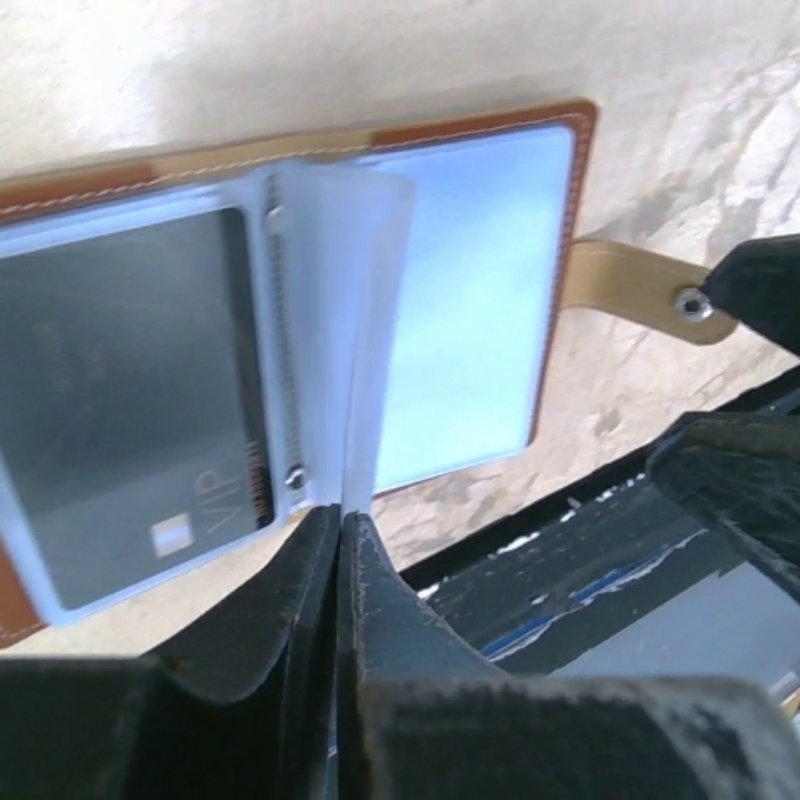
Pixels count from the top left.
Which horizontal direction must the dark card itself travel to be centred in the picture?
Right.
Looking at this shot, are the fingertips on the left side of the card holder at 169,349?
No.
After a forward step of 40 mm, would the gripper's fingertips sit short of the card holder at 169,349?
No.
